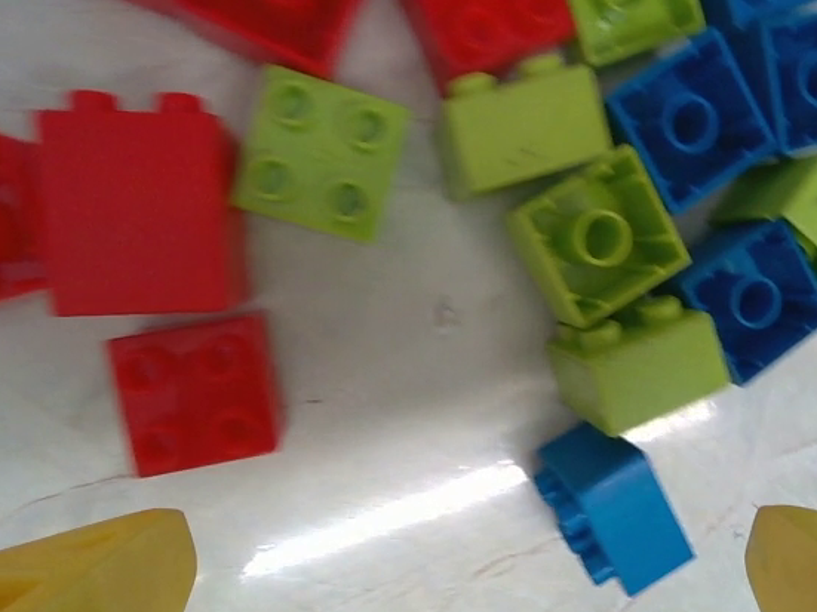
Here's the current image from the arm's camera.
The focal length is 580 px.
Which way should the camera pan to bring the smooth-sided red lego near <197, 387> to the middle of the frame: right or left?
left
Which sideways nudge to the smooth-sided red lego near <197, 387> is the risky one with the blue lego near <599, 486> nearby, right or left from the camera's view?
right
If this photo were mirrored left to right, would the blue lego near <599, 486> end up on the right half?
no
